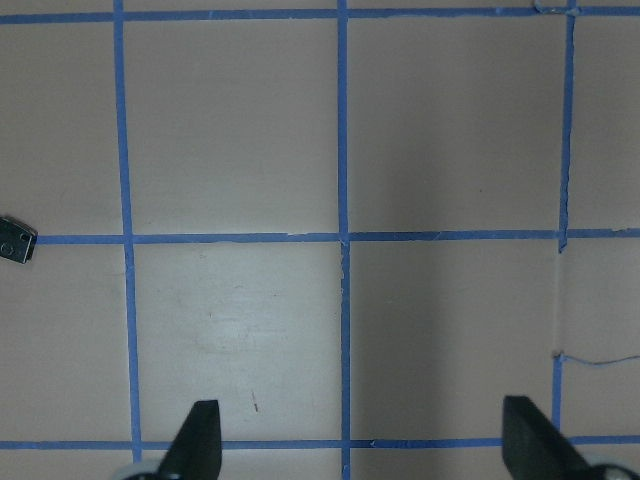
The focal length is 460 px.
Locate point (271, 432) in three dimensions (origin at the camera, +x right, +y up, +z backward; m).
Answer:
(-0.061, -0.222, -0.531)

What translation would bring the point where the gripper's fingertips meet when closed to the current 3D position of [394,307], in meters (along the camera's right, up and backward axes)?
(0.067, -0.018, -0.359)

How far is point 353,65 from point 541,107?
20.9 cm

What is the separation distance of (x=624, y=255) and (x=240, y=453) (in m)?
0.490

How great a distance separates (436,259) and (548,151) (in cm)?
16.9

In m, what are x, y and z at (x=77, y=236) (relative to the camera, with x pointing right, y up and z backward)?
(-0.273, 0.003, -0.512)

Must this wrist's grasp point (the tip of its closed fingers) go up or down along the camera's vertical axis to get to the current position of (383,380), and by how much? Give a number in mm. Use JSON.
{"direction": "down", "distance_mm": 102}

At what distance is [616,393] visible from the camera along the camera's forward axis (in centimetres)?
52.9

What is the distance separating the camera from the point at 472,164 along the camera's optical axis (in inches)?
19.91

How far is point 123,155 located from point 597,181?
1.707ft

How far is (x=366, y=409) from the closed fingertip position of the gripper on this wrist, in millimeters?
395

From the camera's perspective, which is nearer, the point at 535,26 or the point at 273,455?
the point at 535,26

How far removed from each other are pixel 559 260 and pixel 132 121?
494mm

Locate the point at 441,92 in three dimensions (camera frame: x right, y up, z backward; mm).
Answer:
(126, 158, -498)

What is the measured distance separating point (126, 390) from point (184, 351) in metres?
0.082

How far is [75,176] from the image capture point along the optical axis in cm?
50.6

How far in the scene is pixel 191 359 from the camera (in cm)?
52.4

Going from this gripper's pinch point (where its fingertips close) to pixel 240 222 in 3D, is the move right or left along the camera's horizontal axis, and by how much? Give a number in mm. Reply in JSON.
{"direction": "left", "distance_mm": 104}

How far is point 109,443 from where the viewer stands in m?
0.533

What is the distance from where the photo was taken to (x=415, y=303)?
20.43 inches

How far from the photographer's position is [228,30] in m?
0.492

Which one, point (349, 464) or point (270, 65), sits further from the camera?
point (349, 464)

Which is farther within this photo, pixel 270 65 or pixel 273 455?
pixel 273 455

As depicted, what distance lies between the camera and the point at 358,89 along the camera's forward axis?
0.498 m

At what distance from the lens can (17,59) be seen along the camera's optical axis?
0.495 meters
